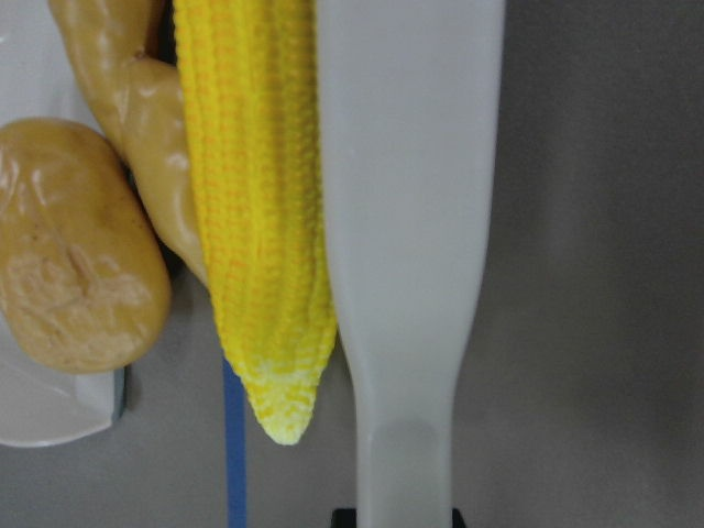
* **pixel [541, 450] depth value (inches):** 7
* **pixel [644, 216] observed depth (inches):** 6
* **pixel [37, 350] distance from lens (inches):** 7
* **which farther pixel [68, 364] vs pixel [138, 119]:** pixel [68, 364]
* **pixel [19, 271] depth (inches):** 7
